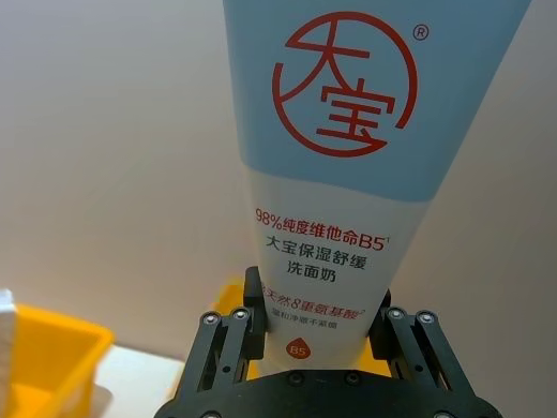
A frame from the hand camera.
<question>Am I right that point (403,68) is closer to the camera than point (499,139), or not? Reply YES or NO.</question>
<answer>YES</answer>
<question>Of the two, point (206,368) and point (73,157), which is closest to the camera?</question>
<answer>point (206,368)</answer>
<question>How far from the camera would you say point (382,181) is (cm)?</question>
<answer>11.7</answer>
<question>Could you estimate how far point (31,76) is from the camera (cm)?</question>
<answer>40.1</answer>
<question>Taking depth into account, what's the distance between point (54,347) and point (499,139) (cm)?</question>
<answer>45.1</answer>
<question>Point (54,347) — depth (cm)?</question>
<answer>36.5</answer>
